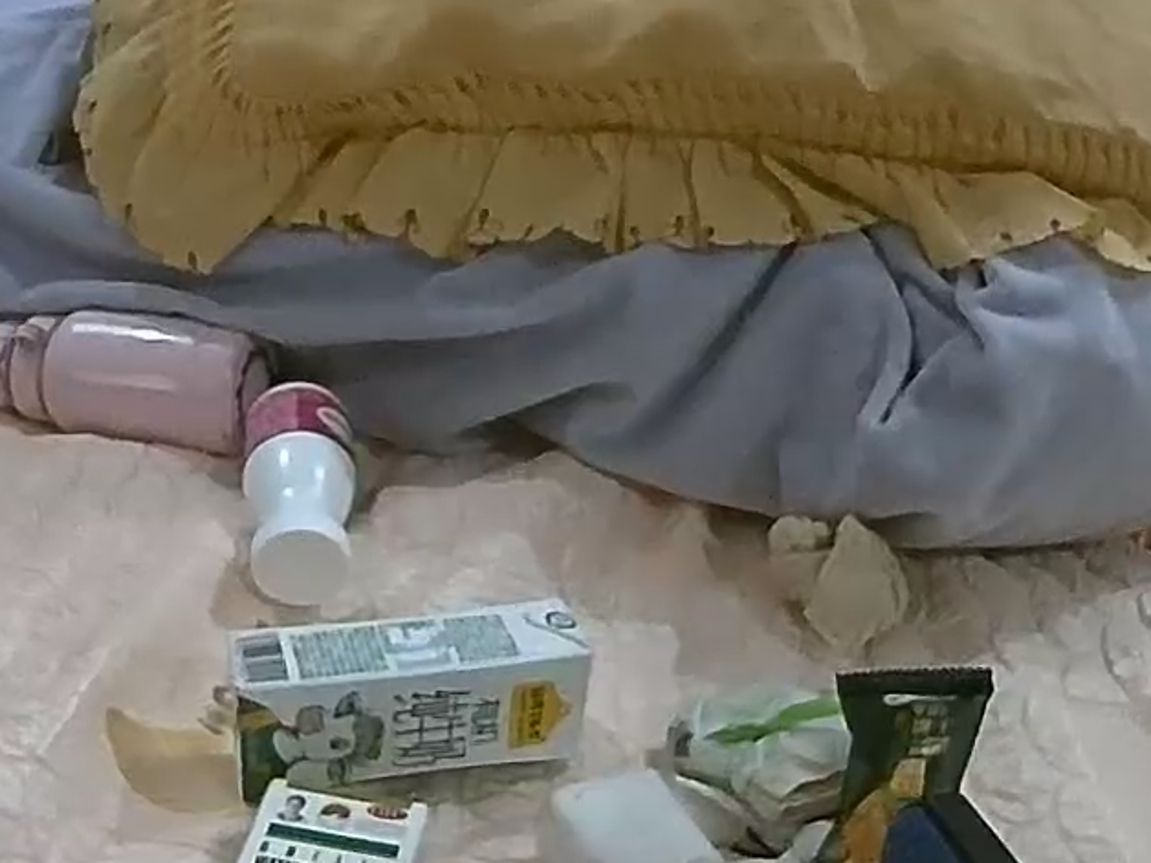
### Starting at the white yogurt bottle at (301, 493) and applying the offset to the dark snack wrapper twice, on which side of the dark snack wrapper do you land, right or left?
right

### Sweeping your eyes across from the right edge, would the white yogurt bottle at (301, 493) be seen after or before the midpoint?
after

